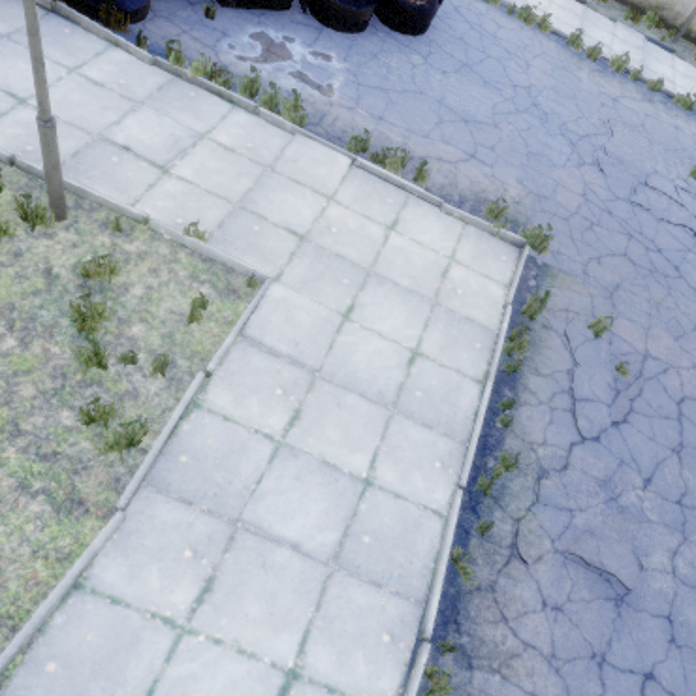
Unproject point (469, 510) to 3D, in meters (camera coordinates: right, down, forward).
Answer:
(1.39, 1.84, 6.60)

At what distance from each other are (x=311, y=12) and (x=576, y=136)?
5888mm

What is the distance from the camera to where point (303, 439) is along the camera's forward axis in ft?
21.7

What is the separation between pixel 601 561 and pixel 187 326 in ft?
17.8

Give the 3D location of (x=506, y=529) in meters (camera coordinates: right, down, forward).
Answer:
(1.82, 2.06, 6.58)

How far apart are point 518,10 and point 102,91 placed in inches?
426

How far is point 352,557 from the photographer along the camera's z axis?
5969 mm

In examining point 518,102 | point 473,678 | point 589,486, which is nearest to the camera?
point 473,678

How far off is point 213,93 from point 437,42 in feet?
19.1

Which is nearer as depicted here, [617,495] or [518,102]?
[617,495]

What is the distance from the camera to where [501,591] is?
6130mm

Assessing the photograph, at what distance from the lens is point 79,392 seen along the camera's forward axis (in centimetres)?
631

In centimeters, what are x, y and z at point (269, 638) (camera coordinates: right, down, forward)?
(-66, 259, 536)

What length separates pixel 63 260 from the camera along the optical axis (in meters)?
7.20

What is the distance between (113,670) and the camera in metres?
4.97

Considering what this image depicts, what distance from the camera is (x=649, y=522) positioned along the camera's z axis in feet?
23.4

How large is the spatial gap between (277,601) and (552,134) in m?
10.6

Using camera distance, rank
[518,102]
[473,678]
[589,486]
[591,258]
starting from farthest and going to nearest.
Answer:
[518,102], [591,258], [589,486], [473,678]

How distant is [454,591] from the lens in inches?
236

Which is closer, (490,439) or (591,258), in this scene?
(490,439)

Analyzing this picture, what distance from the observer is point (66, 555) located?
5.39 m

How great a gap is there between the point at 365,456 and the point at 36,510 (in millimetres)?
3134

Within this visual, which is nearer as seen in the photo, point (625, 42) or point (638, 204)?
point (638, 204)
